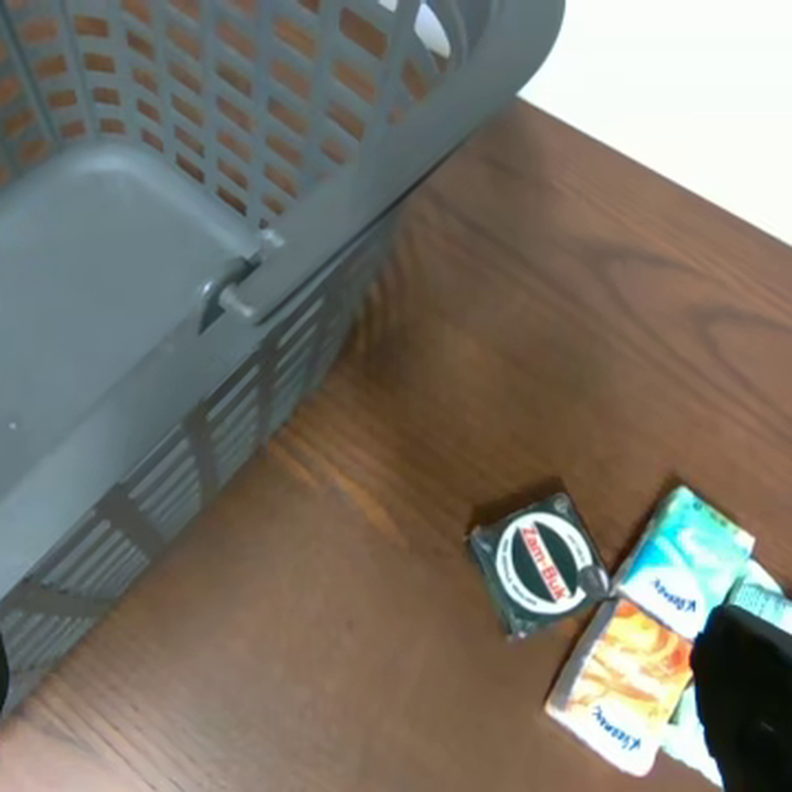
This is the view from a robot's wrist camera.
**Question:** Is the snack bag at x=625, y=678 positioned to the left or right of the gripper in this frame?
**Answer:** right

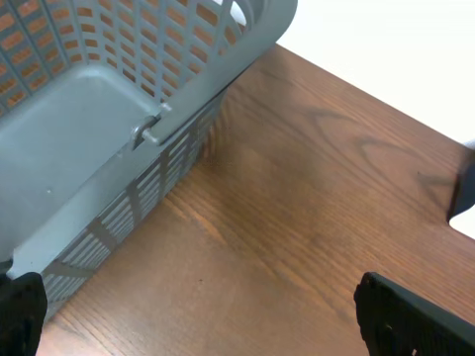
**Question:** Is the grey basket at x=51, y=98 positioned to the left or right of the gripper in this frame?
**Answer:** left

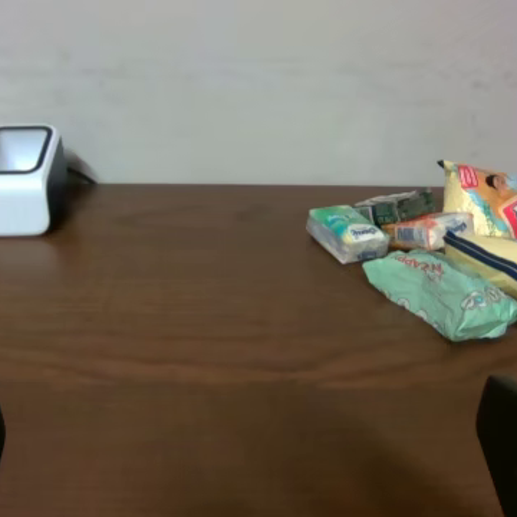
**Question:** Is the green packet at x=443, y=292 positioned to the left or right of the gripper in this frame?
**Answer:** right

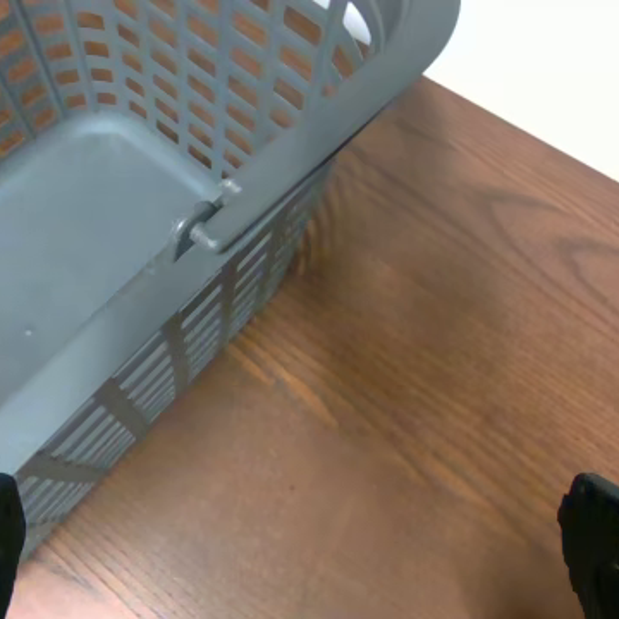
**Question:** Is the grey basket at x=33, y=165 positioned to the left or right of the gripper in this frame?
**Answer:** left

